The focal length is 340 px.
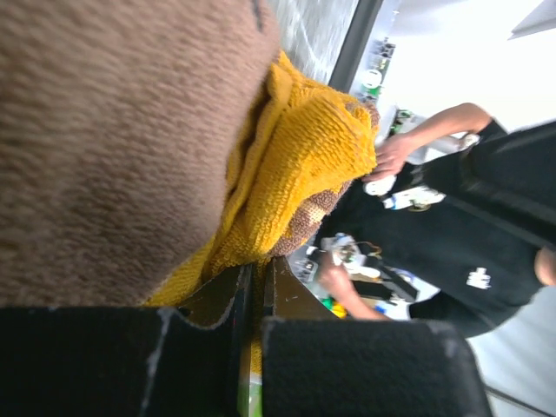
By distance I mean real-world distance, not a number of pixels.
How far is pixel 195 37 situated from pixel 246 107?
1.01 inches

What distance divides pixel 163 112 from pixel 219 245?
2.24 inches

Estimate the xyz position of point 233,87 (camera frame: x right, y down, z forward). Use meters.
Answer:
(-0.010, -0.028, 0.076)

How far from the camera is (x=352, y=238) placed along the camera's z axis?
1.01 metres

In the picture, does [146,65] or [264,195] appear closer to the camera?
[146,65]

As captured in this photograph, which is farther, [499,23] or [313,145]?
[499,23]

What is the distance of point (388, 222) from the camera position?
0.97 metres

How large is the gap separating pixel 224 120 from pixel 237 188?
0.092ft

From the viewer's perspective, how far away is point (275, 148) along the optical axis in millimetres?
99

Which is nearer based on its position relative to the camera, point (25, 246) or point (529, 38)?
point (25, 246)

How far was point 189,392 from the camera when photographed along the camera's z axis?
43 millimetres

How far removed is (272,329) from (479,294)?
1.03 m

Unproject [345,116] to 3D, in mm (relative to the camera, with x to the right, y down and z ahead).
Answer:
(20, -27, 97)

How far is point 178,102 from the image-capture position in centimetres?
6.3

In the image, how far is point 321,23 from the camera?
17.7 centimetres

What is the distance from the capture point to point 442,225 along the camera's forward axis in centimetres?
89.9

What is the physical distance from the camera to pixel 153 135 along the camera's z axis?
61mm

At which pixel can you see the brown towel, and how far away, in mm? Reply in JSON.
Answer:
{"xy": [122, 130], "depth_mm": 56}
